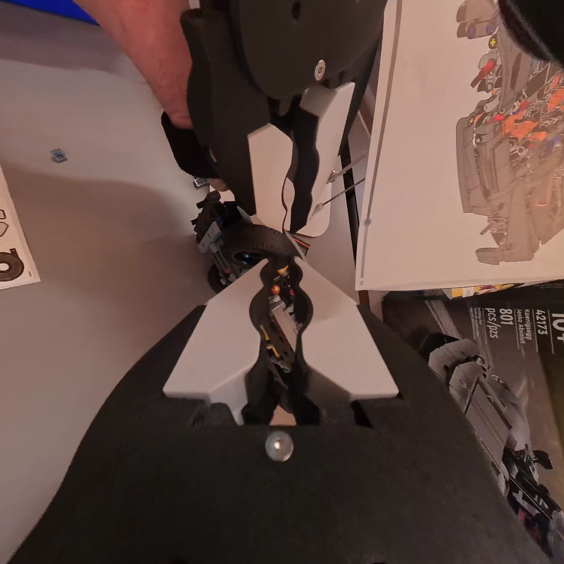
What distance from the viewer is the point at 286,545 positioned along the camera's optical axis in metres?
0.038

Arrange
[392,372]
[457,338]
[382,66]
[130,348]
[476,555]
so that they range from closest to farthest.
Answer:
1. [476,555]
2. [392,372]
3. [382,66]
4. [130,348]
5. [457,338]

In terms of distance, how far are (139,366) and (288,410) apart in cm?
24.5

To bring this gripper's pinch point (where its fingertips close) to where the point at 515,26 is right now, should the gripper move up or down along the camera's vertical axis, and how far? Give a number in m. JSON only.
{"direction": "up", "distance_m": 0.034}

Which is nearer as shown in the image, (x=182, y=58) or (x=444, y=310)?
(x=182, y=58)

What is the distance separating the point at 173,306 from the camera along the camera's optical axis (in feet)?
0.819

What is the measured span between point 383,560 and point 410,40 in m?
0.174

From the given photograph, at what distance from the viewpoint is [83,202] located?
0.724 ft

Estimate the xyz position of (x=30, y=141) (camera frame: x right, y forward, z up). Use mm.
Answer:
(-219, 206, 122)

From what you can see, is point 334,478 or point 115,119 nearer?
point 334,478

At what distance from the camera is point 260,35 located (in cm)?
6.6

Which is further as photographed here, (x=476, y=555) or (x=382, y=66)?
(x=382, y=66)

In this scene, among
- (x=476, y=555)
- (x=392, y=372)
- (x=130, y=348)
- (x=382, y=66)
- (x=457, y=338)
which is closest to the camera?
(x=476, y=555)

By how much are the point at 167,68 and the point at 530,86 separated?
18.4cm

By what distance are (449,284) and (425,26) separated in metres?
0.172

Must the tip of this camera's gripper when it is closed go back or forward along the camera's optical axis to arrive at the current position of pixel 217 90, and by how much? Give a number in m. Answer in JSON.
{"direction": "back", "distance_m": 0.081}

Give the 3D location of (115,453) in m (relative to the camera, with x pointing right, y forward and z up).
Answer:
(-0.036, 0.051, -0.037)

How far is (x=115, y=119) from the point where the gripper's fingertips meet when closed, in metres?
0.237

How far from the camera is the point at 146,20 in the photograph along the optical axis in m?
0.077

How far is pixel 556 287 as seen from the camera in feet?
0.722

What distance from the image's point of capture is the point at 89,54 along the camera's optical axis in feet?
0.750

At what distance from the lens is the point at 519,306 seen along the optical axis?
0.236 m

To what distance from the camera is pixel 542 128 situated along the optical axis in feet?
0.469

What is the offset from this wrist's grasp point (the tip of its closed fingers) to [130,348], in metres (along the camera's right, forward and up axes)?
(-0.148, 0.078, -0.079)

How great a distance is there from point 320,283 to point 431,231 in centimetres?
12.6

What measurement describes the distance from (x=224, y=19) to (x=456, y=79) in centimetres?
12.6

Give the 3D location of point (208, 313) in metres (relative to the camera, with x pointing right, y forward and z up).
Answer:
(-0.028, 0.089, -0.012)
